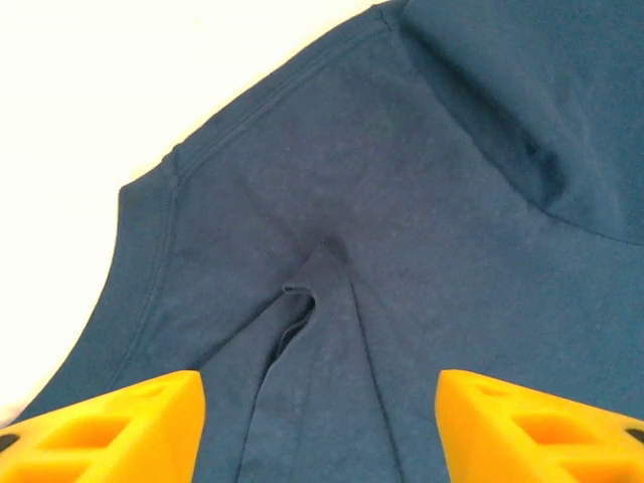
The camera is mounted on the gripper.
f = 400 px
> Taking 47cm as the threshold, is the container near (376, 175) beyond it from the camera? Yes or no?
I can't spot any container.
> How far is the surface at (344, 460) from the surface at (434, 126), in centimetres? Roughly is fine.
Just about 18cm.
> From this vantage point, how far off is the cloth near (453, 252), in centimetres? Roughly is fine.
Looks like 20cm.
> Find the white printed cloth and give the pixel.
This photo doesn't show any white printed cloth.
